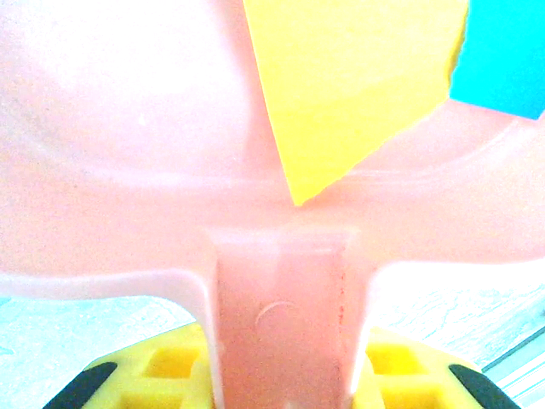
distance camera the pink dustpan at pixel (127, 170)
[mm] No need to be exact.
about 74 millimetres

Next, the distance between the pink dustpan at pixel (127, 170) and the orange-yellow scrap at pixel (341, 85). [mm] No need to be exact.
about 50 millimetres

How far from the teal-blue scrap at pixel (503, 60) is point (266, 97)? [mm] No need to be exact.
about 50 millimetres

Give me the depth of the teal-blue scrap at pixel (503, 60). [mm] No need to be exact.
about 69 millimetres

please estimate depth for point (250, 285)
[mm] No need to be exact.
about 58 millimetres

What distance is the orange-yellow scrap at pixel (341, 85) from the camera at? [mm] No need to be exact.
about 71 millimetres

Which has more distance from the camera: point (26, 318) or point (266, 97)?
point (26, 318)

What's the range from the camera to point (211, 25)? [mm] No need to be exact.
about 69 millimetres

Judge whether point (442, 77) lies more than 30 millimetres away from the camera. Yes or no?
yes

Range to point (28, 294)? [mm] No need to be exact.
about 47 millimetres

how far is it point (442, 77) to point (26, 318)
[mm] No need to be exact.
about 145 millimetres

